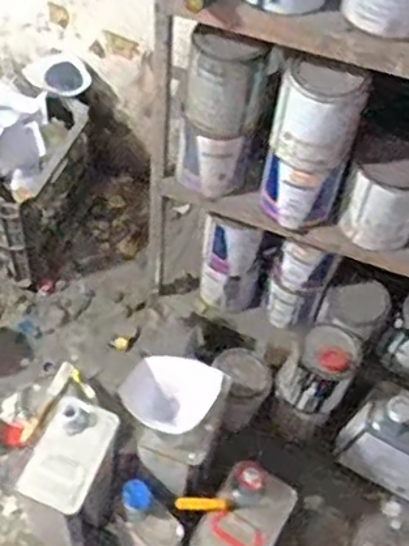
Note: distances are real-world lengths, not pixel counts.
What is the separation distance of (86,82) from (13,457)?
0.797m

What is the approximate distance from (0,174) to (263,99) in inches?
26.30

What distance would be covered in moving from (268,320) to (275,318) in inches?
0.63

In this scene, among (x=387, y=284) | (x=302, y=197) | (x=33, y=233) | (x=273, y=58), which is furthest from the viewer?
(x=33, y=233)

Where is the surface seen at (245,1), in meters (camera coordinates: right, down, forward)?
(0.047, -0.326, 0.877)

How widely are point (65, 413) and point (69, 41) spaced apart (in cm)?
80.4

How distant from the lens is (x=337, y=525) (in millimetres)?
1345

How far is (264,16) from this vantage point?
0.882 meters

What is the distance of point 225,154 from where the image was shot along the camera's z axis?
1071 millimetres

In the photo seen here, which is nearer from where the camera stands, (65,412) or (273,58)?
(273,58)

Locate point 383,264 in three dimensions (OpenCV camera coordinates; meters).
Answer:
(0.268, -0.015, 1.151)

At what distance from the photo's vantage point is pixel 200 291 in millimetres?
1468

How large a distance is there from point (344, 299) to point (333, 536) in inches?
16.27

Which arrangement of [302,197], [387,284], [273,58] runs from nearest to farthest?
[273,58], [302,197], [387,284]

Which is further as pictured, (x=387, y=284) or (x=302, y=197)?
(x=387, y=284)

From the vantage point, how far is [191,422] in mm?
1080

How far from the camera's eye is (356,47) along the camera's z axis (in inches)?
34.24

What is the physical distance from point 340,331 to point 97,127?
775 mm

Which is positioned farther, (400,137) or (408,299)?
(408,299)

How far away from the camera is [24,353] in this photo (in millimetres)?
1495

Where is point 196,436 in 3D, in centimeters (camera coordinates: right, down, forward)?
(-1.5, 24.9, 113.7)

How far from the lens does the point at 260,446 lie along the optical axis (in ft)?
4.476

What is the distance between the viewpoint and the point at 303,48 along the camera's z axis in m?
0.894
